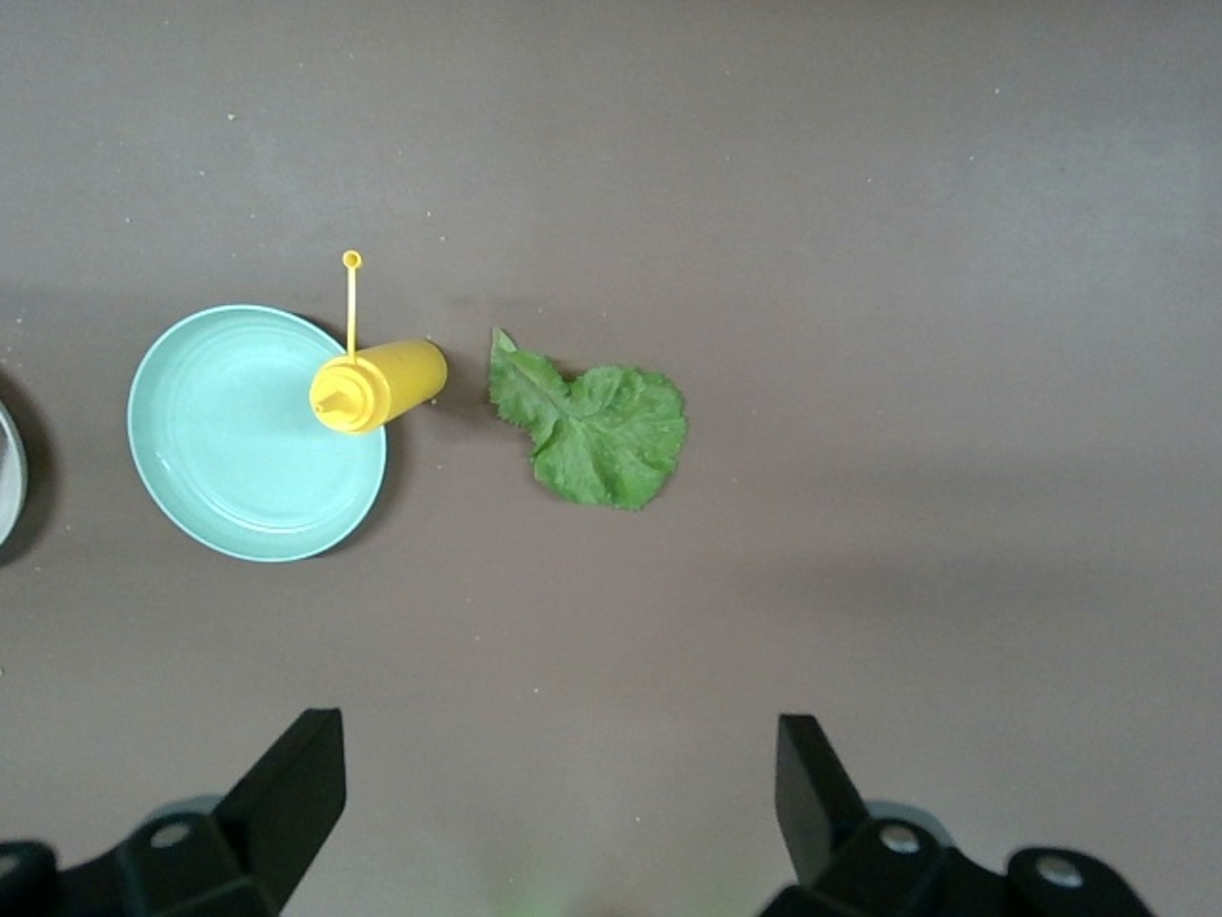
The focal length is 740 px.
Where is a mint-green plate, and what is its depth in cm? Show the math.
Location: (235, 457)
Endpoints: (192, 315), (314, 555)
Span in the image = sqrt((314 - 192)^2 + (555 - 315)^2) = 269 px
Actual span ≈ 20.0 cm
Depth = focal length * actual span / span in the image = 740 * 20.0 / 269 = 55.0 cm
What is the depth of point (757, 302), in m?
0.55
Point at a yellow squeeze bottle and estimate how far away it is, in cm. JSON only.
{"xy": [363, 390], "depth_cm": 42.2}
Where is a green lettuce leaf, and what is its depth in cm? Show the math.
Location: (608, 430)
Endpoints: (493, 403), (676, 454)
Span in the image = sqrt((676 - 493)^2 + (454 - 403)^2) = 190 px
Actual span ≈ 14.4 cm
Depth = focal length * actual span / span in the image = 740 * 14.4 / 190 = 56.1 cm
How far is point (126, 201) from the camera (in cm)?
54.5
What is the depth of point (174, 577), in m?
0.61
